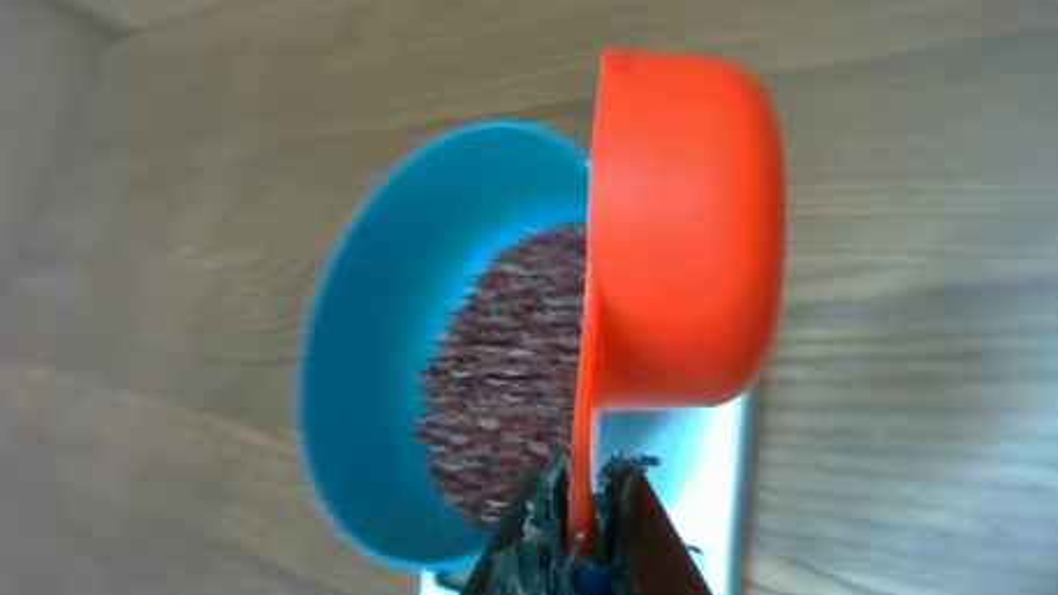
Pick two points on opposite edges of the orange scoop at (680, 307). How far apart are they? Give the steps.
Actual size ≈ 2.9 cm
Edges: (587, 301), (777, 314)
Size in the image = √((777 − 587)² + (314 − 301)²) = 190 px
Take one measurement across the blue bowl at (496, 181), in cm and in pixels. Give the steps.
Actual size ≈ 17.0 cm
Edges: (361, 548), (489, 124)
Size in the image = √((489 − 361)² + (548 − 124)²) = 443 px
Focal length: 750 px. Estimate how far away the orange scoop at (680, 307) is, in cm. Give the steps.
Depth = focal length × actual size / size in the image = 750 × 2.9 / 190 = 11.4 cm
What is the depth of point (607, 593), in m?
0.071
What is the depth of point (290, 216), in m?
0.552
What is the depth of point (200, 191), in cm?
64.1
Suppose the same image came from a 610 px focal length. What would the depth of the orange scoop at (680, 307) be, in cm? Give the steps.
Depth = focal length × actual size / size in the image = 610 × 2.9 / 190 = 9.3 cm
